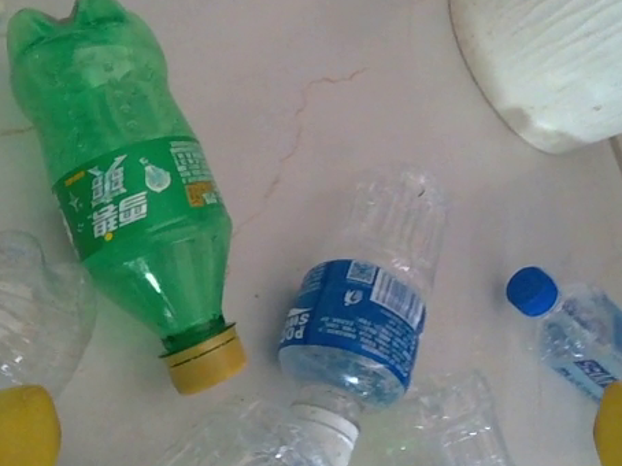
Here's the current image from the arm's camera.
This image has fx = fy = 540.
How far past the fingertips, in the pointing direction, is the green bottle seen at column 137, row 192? About 4.1 inches
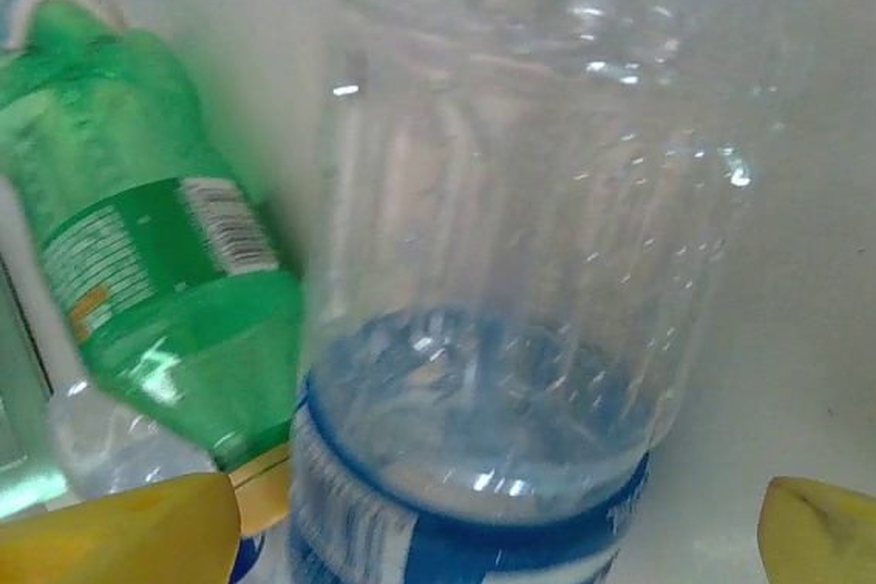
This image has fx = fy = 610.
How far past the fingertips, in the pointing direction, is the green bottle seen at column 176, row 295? About 2.6 inches
